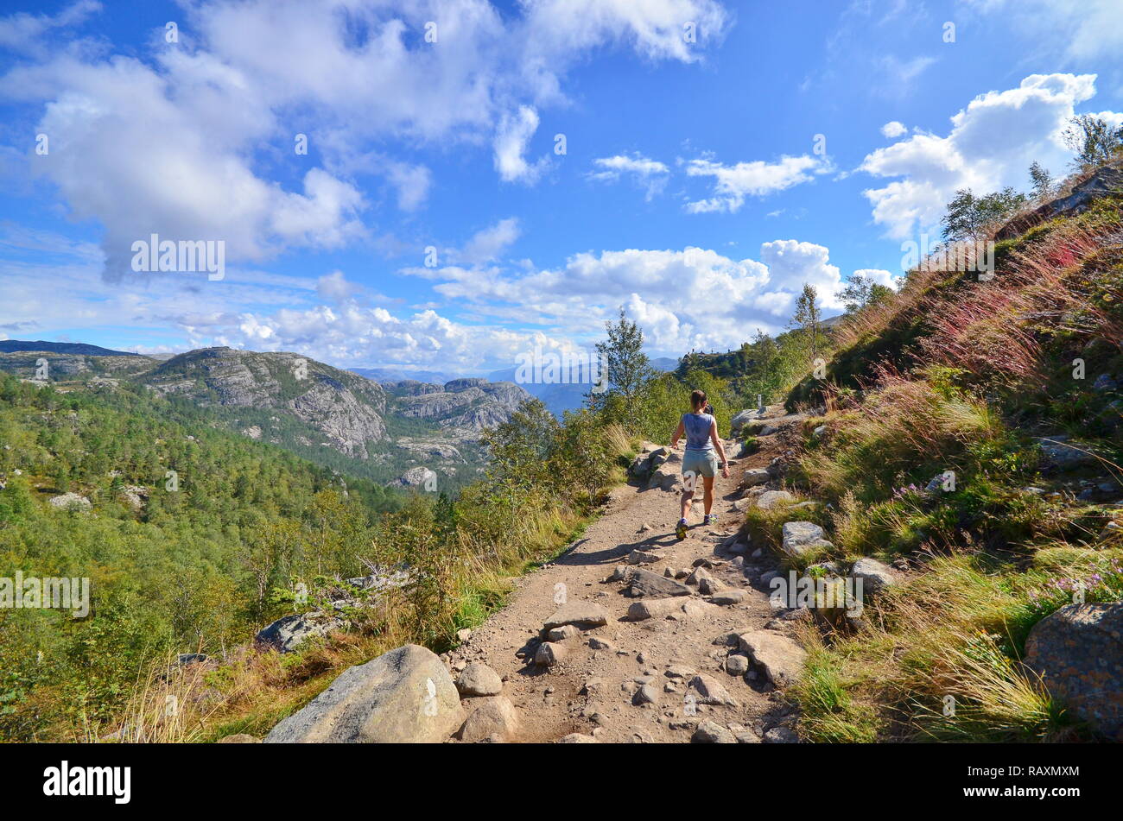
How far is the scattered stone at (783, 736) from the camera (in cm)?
345.8
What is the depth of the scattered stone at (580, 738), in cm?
373.0
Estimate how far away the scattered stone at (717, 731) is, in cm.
356.8
